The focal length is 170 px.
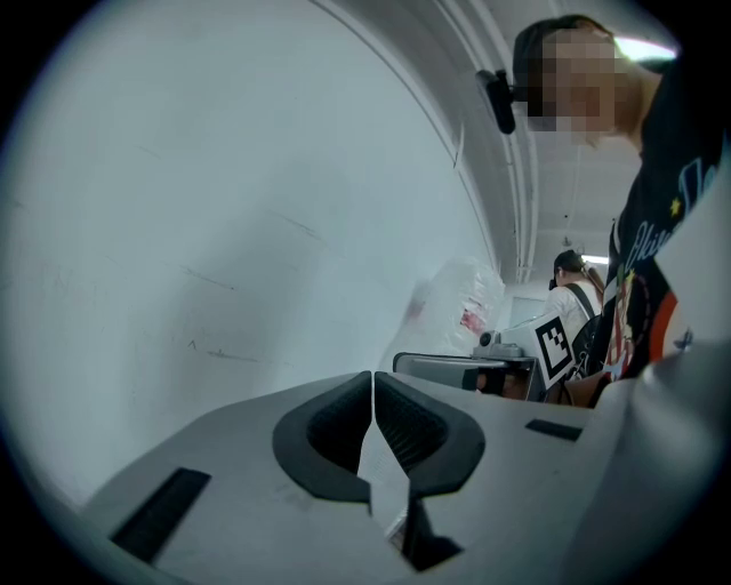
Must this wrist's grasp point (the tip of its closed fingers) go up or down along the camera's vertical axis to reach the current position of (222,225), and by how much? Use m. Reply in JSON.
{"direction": "up", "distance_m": 0.176}

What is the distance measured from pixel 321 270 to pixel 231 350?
262mm

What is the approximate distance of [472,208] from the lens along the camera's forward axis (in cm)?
130.4

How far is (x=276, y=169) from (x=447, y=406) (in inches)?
18.14

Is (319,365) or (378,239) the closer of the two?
(319,365)

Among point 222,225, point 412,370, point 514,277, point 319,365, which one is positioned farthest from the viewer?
point 514,277

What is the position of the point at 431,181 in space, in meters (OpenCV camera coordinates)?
(0.338, -0.573, 0.771)

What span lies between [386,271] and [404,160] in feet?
1.636

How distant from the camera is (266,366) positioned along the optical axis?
326mm

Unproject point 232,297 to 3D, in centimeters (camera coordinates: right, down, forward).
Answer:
(-25.2, 1.1, 27.9)

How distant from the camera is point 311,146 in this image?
0.349 metres

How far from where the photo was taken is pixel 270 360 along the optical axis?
1.090 feet

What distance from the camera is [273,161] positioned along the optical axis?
0.297m

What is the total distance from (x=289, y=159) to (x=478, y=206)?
1.835 metres

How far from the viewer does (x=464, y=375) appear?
142 mm

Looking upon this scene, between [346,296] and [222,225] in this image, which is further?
[346,296]

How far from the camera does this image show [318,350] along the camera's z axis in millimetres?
411

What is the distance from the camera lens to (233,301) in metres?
0.280

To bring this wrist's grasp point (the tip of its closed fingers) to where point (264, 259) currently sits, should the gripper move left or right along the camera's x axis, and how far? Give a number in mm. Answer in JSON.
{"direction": "left", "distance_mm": 212}

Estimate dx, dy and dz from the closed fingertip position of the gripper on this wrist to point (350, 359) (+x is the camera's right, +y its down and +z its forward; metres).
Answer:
(-0.054, 0.144, 0.371)

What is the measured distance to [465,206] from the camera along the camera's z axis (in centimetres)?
116.8

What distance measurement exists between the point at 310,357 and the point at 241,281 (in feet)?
0.766

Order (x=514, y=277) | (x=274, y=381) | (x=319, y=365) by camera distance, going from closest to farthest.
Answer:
1. (x=274, y=381)
2. (x=319, y=365)
3. (x=514, y=277)

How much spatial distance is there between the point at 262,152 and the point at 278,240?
0.667 feet

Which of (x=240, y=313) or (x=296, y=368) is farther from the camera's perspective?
(x=296, y=368)

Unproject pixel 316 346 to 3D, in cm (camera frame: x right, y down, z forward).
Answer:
(-12.1, 13.7, 40.9)

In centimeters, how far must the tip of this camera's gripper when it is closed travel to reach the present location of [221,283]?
32.1
